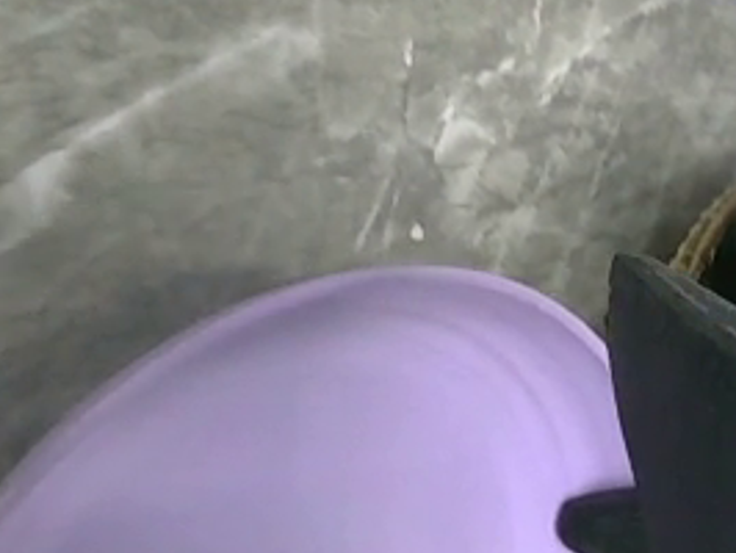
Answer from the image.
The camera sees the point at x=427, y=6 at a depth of 33.5 centimeters.
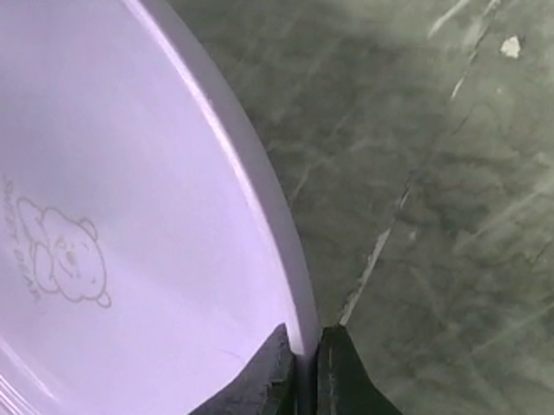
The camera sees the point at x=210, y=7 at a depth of 22.5 centimeters.
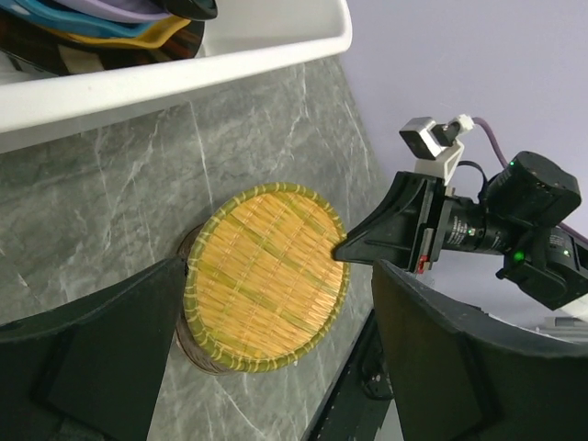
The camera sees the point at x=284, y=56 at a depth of 21.6 centimeters.
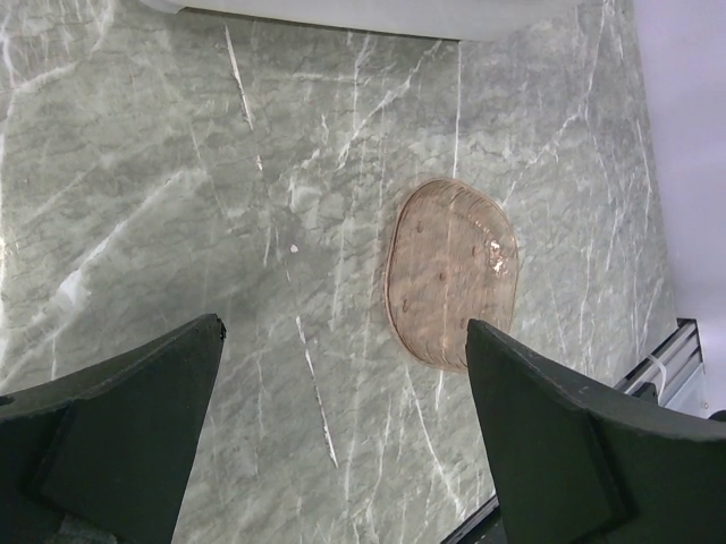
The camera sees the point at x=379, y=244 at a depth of 32.3 centimeters.
